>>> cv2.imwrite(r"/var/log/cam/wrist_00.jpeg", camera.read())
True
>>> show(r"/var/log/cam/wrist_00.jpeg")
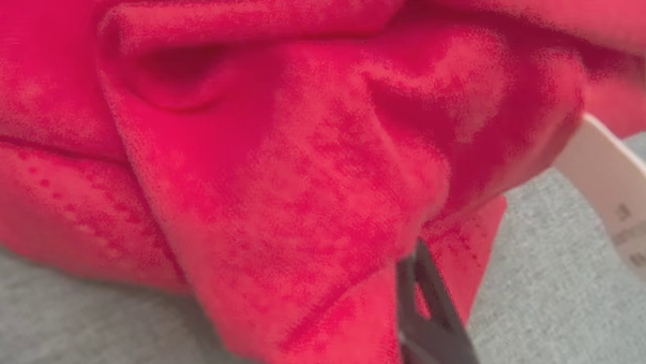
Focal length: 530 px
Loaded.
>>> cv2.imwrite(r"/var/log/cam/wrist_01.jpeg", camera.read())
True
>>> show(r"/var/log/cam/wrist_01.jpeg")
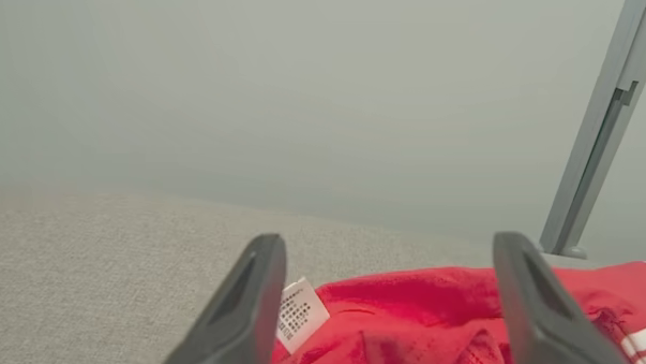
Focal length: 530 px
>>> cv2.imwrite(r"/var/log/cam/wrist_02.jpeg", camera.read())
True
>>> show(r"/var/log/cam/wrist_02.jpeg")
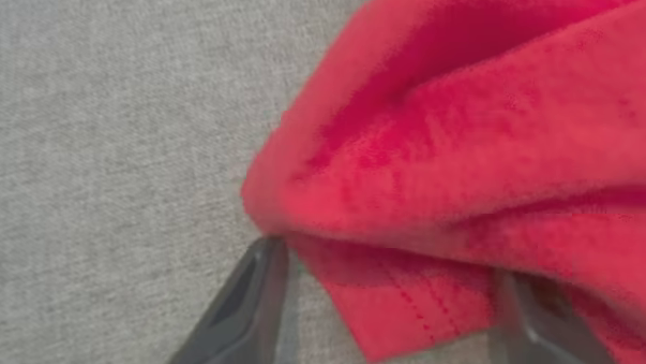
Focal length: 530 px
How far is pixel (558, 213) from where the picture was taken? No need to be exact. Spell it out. seventy-eight millimetres
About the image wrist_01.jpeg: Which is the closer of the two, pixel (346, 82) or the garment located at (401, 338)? the garment located at (401, 338)
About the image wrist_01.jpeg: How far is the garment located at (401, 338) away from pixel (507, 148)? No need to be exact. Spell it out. five hundred sixty-nine millimetres
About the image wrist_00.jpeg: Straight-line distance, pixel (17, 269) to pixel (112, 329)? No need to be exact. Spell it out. sixteen millimetres
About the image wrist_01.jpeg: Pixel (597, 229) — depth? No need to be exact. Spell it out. seven hundred fifty-seven millimetres
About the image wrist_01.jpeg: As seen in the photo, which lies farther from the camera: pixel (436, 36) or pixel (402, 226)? pixel (402, 226)
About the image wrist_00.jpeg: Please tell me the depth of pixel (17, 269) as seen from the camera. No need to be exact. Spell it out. eighty-five millimetres
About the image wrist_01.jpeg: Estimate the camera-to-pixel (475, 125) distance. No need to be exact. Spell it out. seven hundred eight millimetres
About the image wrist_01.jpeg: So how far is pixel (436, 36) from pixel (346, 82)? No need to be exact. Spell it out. one hundred thirty-one millimetres
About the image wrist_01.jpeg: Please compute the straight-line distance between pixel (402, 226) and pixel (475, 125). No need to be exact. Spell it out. one hundred eighty-three millimetres
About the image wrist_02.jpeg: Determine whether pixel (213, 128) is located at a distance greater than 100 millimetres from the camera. yes
